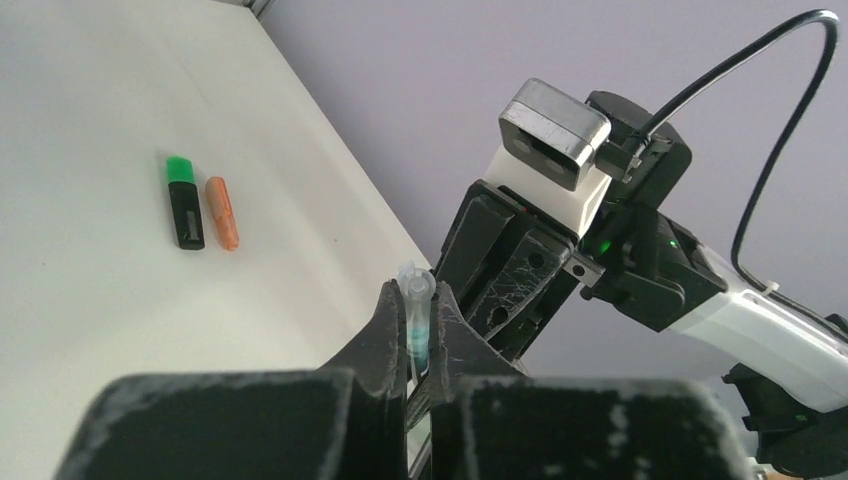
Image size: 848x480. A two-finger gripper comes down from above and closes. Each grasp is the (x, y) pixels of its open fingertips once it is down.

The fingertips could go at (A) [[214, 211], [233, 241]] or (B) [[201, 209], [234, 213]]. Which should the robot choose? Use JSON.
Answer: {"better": "B", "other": "too_narrow"}

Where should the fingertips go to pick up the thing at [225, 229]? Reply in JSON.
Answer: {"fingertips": [[202, 218], [240, 225]]}

